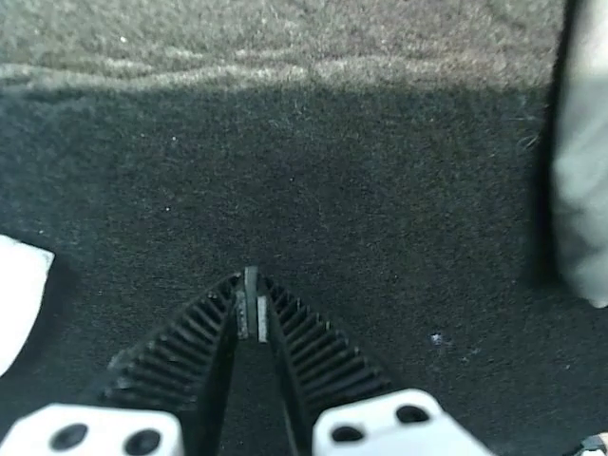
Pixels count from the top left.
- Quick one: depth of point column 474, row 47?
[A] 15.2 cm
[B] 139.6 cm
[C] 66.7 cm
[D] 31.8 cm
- A
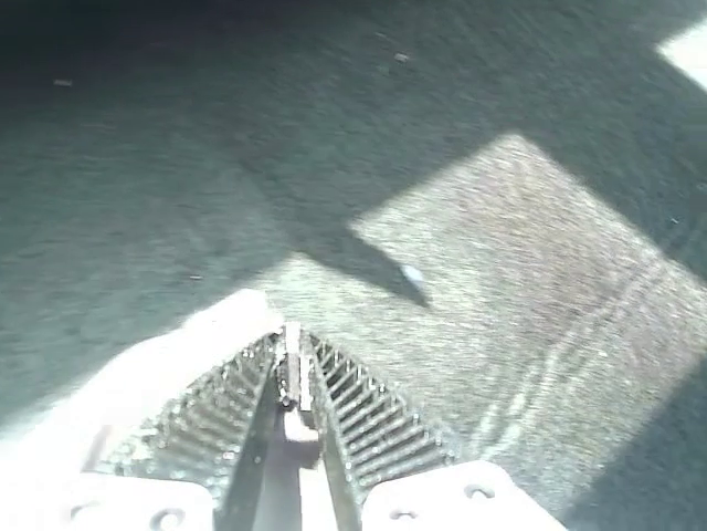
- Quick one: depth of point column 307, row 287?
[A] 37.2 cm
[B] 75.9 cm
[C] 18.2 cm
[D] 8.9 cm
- C
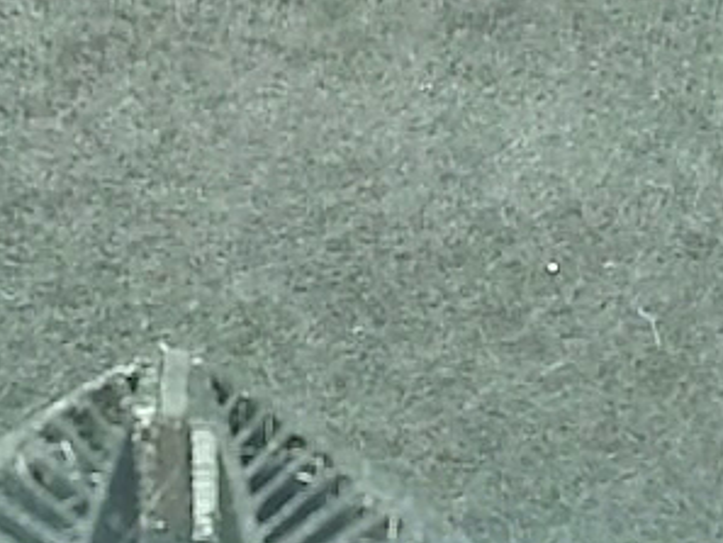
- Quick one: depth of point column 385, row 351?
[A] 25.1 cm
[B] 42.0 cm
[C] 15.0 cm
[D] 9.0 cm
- C
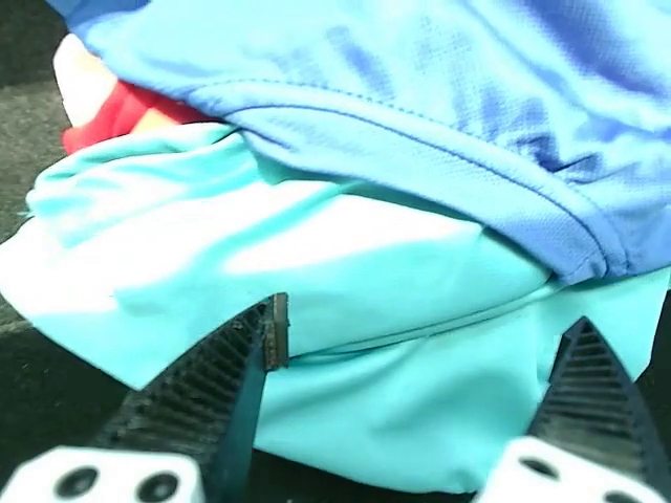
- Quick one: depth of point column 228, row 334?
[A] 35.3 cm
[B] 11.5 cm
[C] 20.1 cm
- B
